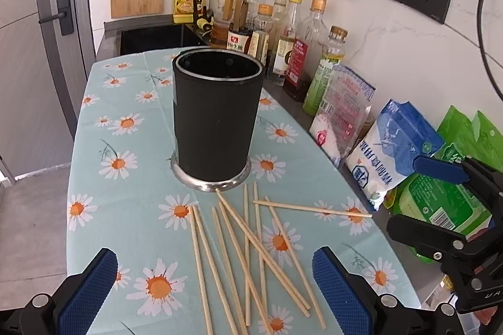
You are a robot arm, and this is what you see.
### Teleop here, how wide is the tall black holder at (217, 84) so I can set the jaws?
97 mm

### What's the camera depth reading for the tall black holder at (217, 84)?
223 mm

